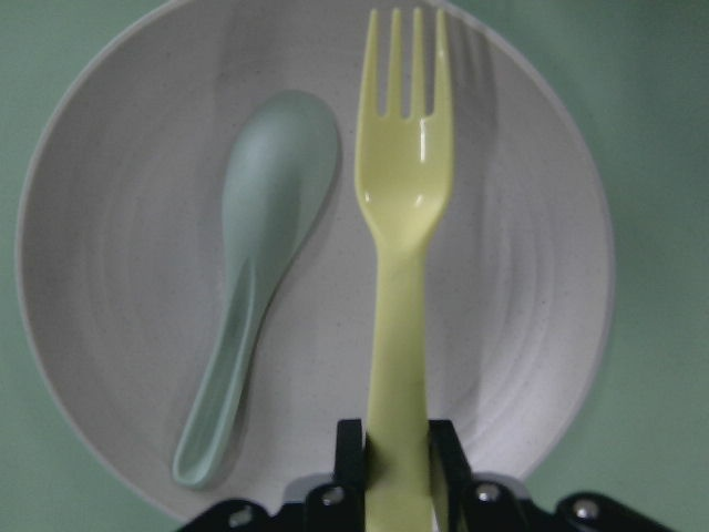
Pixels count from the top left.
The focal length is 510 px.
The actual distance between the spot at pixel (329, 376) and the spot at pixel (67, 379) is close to 9.6 cm.
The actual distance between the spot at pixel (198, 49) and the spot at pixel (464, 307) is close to 13.1 cm.
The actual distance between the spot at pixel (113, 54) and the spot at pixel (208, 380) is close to 12.0 cm.
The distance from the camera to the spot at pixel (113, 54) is 16.1 cm.
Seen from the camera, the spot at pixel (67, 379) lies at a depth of 18.7 cm.
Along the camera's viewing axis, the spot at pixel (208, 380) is 20.1 cm out.
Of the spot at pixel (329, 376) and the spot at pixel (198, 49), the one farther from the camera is the spot at pixel (329, 376).
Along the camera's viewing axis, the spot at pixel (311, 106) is 18.1 cm out.
